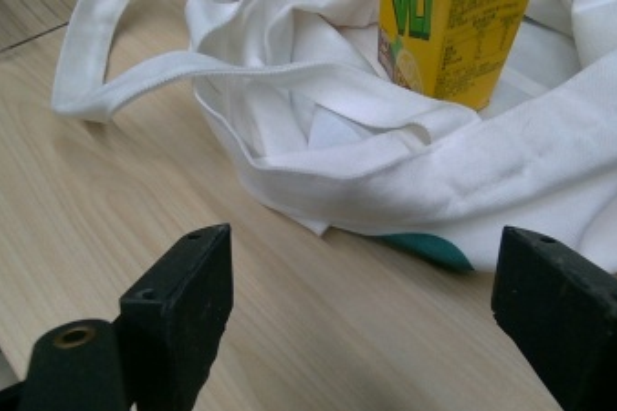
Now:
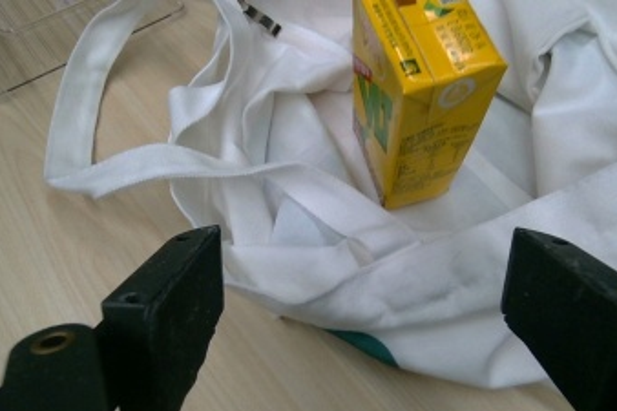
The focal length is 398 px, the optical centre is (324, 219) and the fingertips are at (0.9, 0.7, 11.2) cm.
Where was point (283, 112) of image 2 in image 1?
[306, 37]
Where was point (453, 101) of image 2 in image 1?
out of view
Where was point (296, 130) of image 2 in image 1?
[322, 51]
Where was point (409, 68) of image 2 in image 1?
out of view
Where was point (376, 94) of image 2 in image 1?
out of view
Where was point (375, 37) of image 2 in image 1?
out of view
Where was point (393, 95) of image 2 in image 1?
out of view
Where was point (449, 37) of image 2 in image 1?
out of view
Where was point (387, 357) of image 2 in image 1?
[457, 257]
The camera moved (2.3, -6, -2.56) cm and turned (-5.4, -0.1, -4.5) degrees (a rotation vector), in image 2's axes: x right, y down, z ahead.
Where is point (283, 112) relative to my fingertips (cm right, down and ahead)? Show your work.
Match in image 1: (306, 37)
Lens distortion: small
Without the rotation = (306, 37) rotated by (5.4, 0.1, 4.5) degrees = (322, -11)
Disparity in y = -11 - 112 = -123 px
Pixels from centre = -11 - 219 = -230 px
Depth = (focal length * move down - pixels from centre * move ahead) / disparity = (398 * (-6) - (-230) * (-2.56)) / (-123) = (-2388 - 588.8) / (-123) = -2976.8 / (-123) = 24.2 cm
Right of the camera = (x - centre x) * depth / focal length = (283 - 324) * 24.2 / 398 = -2.5 cm
Down from the camera = (y - centre y) * depth / focal length = (112 - 219) * 24.2 / 398 = -6.5 cm
From the fingertips = (right, down, depth) - fingertips = (-2.5, -6.5, 24.2) - (0.9, 0.7, 11.2) = (-3.4, -7.2, 13.0) cm
Between the fingers? no
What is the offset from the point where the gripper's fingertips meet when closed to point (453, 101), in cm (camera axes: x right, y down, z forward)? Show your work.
Match in image 1: out of view, so can't triangulate
Depth by eye ~ 15.3 cm
Right of the camera = (x - centre x) * depth / focal length = (453 - 324) * 15.3 / 398 = 5.0 cm
Down from the camera = (y - centre y) * depth / focal length = (101 - 219) * 15.3 / 398 = -4.5 cm
From the fingertips = (right, down, depth) - fingertips = (5.0, -4.5, 15.3) - (0.9, 0.7, 11.2) = (4.1, -5.2, 4.1) cm
Between the fingers? no
